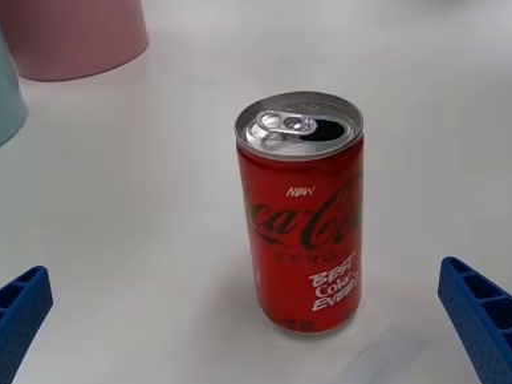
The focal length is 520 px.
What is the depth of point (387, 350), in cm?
23.5
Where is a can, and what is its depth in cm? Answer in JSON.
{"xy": [305, 214], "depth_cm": 20.6}
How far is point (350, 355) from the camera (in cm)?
23.4
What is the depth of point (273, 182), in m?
0.201
